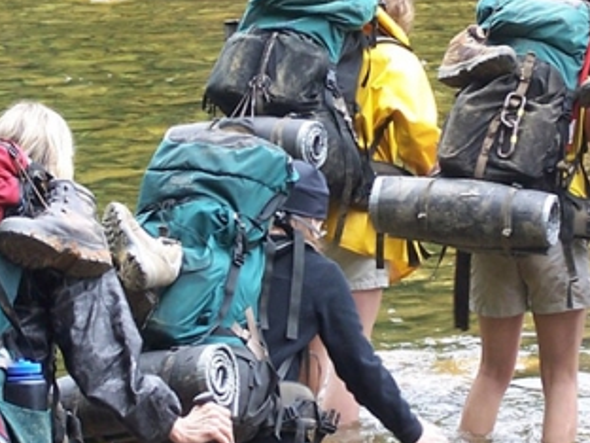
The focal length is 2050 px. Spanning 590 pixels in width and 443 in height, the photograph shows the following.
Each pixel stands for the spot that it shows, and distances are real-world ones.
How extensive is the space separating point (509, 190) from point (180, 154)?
123 cm

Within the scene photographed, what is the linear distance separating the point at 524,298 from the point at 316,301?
52.5 inches

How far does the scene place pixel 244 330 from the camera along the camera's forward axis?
16.3ft

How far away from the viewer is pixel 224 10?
661 inches

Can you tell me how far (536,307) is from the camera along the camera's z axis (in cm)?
633

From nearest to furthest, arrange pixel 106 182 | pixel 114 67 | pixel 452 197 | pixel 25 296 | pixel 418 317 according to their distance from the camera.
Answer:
pixel 25 296
pixel 452 197
pixel 418 317
pixel 106 182
pixel 114 67

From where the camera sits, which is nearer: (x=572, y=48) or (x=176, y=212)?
(x=176, y=212)

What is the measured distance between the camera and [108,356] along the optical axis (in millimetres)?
4594

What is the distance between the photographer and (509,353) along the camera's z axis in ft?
21.5

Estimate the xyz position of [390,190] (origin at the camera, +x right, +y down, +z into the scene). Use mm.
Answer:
(281, -92, 6051)

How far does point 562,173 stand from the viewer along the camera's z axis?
610 centimetres

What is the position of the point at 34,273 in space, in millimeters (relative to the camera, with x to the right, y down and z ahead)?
(-581, 116, 4665)

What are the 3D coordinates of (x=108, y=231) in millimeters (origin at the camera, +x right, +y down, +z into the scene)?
(-422, 23, 4717)

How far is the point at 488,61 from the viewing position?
234 inches

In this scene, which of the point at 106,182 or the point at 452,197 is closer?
the point at 452,197

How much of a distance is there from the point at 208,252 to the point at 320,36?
56.6 inches

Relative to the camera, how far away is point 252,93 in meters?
6.06

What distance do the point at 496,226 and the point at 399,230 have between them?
0.32m

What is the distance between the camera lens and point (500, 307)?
6361mm

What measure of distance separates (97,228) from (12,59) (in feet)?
34.1

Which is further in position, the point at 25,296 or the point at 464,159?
the point at 464,159

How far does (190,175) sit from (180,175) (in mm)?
29

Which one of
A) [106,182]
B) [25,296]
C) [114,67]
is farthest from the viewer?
[114,67]
